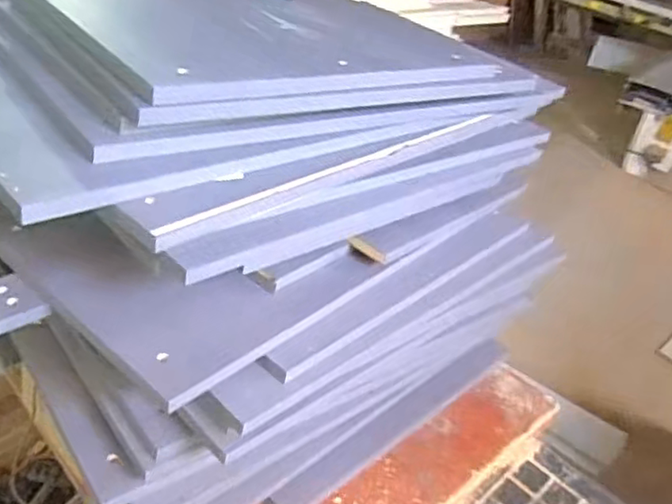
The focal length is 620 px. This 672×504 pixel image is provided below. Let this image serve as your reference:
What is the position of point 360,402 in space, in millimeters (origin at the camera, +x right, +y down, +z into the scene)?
(33, 204, 850)

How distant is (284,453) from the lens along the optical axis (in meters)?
0.760

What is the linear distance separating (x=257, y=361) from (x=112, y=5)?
547 millimetres

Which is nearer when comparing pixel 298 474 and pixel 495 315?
pixel 298 474

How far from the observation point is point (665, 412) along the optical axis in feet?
7.103

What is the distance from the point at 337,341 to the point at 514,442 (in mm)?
412

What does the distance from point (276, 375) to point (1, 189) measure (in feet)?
1.070

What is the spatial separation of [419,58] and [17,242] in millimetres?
669

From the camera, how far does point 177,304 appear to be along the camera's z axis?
798mm

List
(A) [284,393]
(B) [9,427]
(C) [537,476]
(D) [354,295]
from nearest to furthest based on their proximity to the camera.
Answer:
(A) [284,393] < (D) [354,295] < (C) [537,476] < (B) [9,427]

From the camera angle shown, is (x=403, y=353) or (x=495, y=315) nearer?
(x=403, y=353)

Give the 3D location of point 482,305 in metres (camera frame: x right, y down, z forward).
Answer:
(0.227, 0.084, 0.990)

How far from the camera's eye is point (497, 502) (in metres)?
0.895

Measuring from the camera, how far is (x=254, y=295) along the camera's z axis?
32.60 inches

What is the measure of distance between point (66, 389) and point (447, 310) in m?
0.538

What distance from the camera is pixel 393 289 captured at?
81.4cm

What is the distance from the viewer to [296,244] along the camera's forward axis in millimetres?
724

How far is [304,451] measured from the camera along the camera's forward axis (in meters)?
0.789

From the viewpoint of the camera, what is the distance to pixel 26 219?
0.473m

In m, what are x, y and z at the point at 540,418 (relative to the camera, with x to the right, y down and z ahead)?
(0.332, 0.270, 1.037)

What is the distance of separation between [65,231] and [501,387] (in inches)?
29.61

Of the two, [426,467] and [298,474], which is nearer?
[298,474]

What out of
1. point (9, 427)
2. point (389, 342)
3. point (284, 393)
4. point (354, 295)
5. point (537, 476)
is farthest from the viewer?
point (9, 427)
